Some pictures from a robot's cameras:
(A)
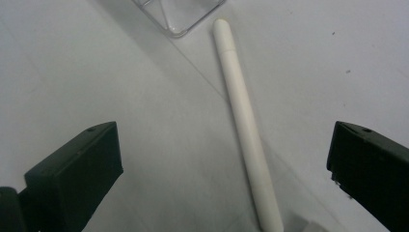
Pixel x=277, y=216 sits 12 centimeters from the camera.
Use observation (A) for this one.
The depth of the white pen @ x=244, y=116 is 14 centimeters.
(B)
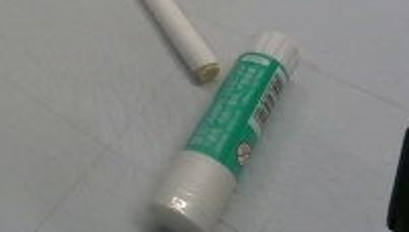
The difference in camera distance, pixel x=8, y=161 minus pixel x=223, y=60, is -4 centimeters.
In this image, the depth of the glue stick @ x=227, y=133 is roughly 18 centimeters.
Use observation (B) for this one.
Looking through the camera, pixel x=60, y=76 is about 22 centimeters away.
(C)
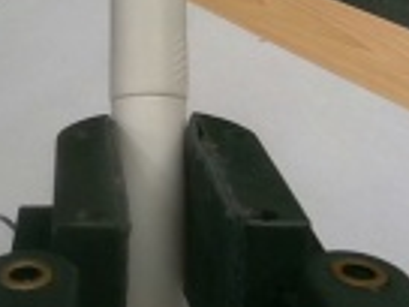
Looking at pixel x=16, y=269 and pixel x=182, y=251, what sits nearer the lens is pixel x=16, y=269.
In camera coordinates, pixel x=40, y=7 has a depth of 48 centimeters.
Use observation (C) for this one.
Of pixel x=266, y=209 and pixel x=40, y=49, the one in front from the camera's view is pixel x=266, y=209.
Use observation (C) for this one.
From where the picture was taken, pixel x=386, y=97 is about 42 centimeters away.
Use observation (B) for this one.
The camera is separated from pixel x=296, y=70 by 23 centimeters.
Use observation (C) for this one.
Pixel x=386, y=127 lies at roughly 37 centimeters from the camera.
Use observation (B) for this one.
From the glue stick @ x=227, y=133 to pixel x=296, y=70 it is 7 centimeters.
